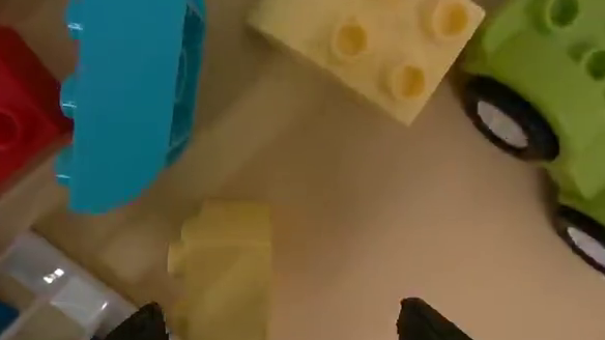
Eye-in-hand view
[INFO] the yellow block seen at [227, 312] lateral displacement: Left: 14 mm.
